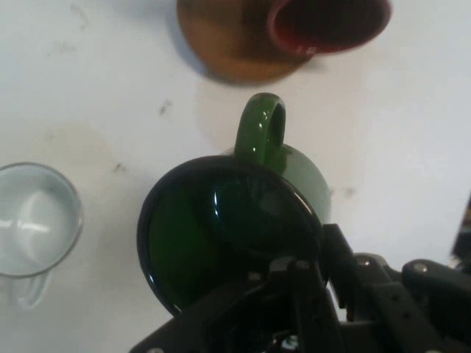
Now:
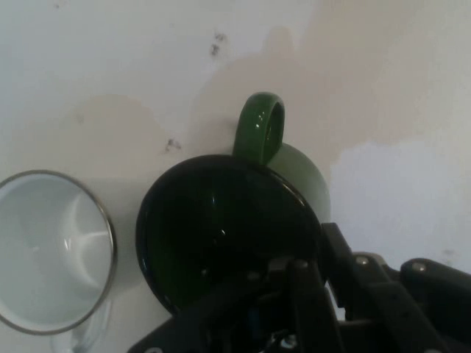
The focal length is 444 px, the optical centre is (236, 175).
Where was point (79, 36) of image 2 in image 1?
[65, 78]
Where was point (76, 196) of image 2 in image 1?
[36, 192]
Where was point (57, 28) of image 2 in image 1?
[49, 68]
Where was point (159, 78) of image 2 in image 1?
[120, 119]
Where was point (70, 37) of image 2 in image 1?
[57, 77]
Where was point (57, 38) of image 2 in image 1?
[47, 75]
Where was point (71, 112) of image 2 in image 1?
[45, 129]
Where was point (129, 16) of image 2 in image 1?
[106, 74]
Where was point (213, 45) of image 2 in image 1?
[164, 107]
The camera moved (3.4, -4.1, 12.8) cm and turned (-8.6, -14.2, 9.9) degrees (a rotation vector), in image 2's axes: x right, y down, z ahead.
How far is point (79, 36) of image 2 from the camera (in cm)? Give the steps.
In image 1: (65, 78)
Lens distortion: small
Without the rotation = (65, 78) rotated by (8.6, 14.2, -9.9) degrees = (159, 36)
Shift in x = 159 − 79 = 80 px
Pixels from centre = 159 − 236 = -77 px
Depth = (focal length × move right − pixels from centre × move ahead) / shift = (444 × 3.4 − (-77) × 12.8) / 80 = (1509.6 − (-985.6)) / 80 = 2495.2 / 80 = 31.2 cm
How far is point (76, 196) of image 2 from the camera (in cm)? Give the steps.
In image 1: (36, 192)
Lens distortion: small
Without the rotation = (36, 192) rotated by (8.6, 14.2, -9.9) degrees = (157, 149)
Shift in x = 157 − 76 = 81 px
Pixels from centre = 157 − 236 = -79 px
Depth = (focal length × move right − pixels from centre × move ahead) / shift = (444 × 3.4 − (-79) × 12.8) / 81 = (1509.6 − (-1011.2)) / 81 = 2520.8 / 81 = 31.1 cm
